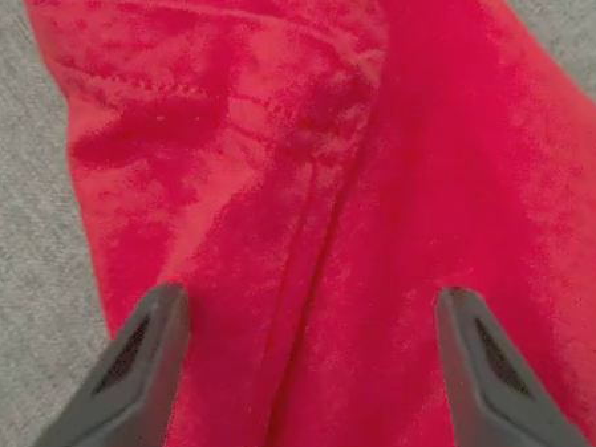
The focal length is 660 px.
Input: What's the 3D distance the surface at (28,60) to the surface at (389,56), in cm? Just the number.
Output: 7.4
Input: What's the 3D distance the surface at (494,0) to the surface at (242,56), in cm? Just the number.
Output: 4.8
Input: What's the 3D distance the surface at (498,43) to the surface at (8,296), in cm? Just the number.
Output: 10.7
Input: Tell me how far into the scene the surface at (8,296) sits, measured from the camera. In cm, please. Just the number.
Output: 13.4
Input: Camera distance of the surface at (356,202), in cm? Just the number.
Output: 11.6
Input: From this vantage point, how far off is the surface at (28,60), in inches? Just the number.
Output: 5.4
